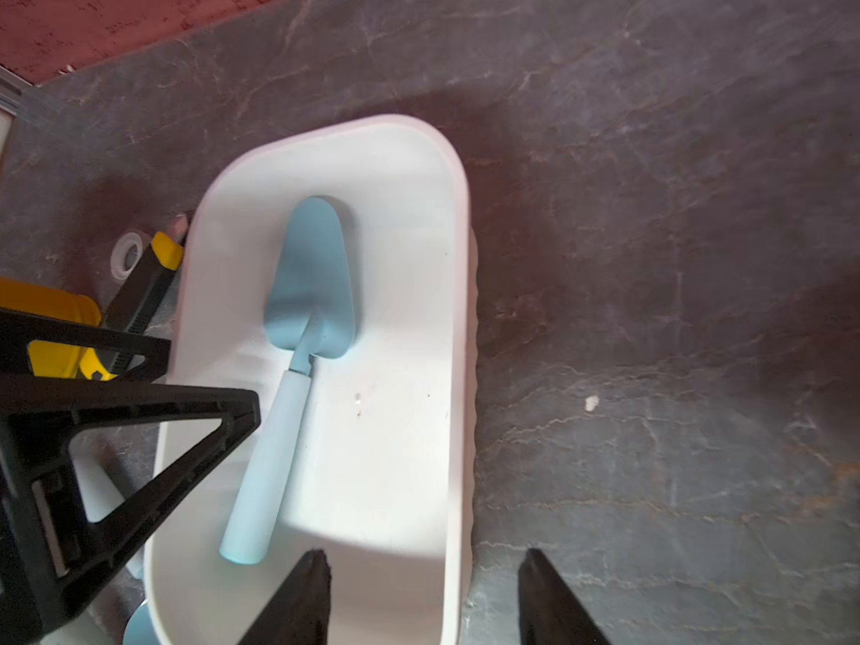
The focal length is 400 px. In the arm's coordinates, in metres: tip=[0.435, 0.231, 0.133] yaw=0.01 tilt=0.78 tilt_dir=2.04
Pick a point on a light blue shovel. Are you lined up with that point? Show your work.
Light blue shovel: at (309, 315)
Where the gripper would land, going straight down: (512, 507)
Offset right in the image ≈ -0.113 m
Offset up in the image ≈ 0.099 m
Image right, in the arm's axes = (cos(yaw), sin(yaw)) = (cos(0.01), sin(0.01)) = (1.000, 0.010)
Image up, in the arm's axes = (-sin(yaw), cos(yaw)) = (-0.010, 1.000)
Move = offset right × image right + offset up × image up = -0.113 × (1.000, 0.010) + 0.099 × (-0.010, 1.000) = (-0.114, 0.098) m
Goal = tip + move = (0.435, 0.231) + (-0.114, 0.098) = (0.321, 0.329) m
Distance to move = √((-0.114)² + 0.098²) = 0.150 m
Lined up (within 0.02 m)? 0.150 ≥ 0.02, so no
